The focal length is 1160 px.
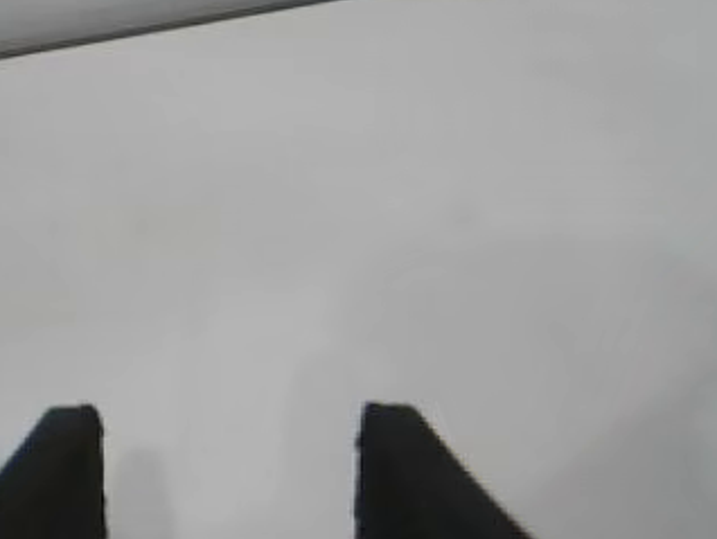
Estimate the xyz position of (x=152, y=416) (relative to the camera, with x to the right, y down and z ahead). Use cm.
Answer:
(-4.5, 3.2, 25.1)

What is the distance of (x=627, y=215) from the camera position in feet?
0.994

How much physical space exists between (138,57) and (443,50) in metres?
0.079

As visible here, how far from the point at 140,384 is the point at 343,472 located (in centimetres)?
4.9

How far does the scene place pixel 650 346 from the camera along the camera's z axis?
11.50 inches

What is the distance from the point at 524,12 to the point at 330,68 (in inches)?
2.30

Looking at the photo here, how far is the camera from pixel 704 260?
1.000 feet

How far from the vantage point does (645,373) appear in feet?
0.949

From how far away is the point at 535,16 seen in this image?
31.5 centimetres

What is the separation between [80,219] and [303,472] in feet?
0.247

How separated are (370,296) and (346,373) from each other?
20 millimetres

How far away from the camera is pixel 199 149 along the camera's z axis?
0.274m

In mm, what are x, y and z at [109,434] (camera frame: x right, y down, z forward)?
(-53, 35, 247)

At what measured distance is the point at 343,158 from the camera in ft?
0.934

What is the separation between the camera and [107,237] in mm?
260

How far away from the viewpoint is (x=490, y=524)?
0.317 feet

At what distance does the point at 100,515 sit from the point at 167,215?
159mm

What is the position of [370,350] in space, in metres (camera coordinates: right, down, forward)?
(0.003, 0.019, 0.271)
